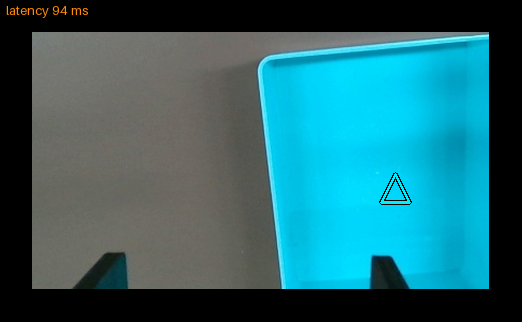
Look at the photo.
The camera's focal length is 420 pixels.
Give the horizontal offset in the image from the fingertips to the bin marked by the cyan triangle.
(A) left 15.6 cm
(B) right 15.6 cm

B

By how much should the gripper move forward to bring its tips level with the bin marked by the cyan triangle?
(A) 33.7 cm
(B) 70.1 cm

A

